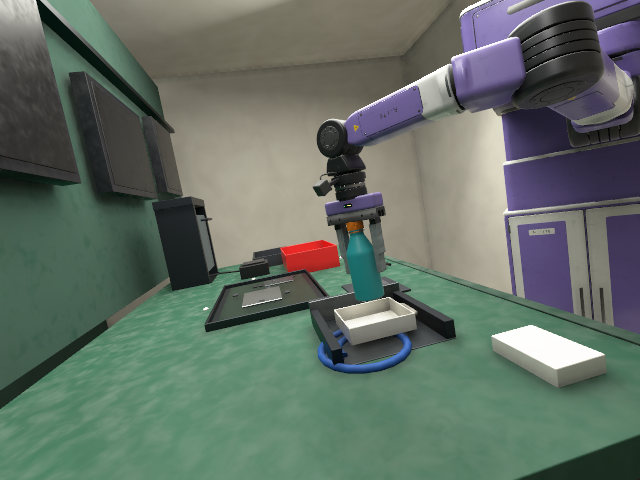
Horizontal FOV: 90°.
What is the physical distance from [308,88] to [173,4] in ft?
4.82

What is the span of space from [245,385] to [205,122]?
308.0cm

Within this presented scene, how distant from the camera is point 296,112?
3272mm

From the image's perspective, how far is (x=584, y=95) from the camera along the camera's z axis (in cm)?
47.8

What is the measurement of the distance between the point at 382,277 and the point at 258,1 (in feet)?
7.09

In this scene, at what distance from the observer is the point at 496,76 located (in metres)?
0.43

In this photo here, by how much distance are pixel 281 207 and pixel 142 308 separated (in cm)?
213.0

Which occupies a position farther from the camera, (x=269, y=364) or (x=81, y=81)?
(x=81, y=81)

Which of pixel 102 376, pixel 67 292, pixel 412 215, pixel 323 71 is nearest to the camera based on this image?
pixel 102 376

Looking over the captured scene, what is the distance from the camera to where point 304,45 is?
9.428ft

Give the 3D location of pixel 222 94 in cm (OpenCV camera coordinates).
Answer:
(-95.8, -143.0, 312.7)

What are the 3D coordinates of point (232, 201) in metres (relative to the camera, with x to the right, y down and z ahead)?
(-0.885, -0.389, 3.219)

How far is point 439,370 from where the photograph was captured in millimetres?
506

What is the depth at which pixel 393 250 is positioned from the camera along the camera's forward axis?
358.2cm

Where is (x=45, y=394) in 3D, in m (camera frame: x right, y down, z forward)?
(-0.574, 0.323, 0.665)

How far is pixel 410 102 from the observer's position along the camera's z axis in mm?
501

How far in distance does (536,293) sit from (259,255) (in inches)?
59.07

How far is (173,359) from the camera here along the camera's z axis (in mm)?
731

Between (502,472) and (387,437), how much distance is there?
0.400 ft

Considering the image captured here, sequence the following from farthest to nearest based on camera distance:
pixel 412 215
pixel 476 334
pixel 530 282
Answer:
pixel 412 215, pixel 530 282, pixel 476 334

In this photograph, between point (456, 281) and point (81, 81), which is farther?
point (81, 81)

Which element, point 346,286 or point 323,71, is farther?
point 323,71

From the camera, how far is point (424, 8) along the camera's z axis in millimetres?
2613
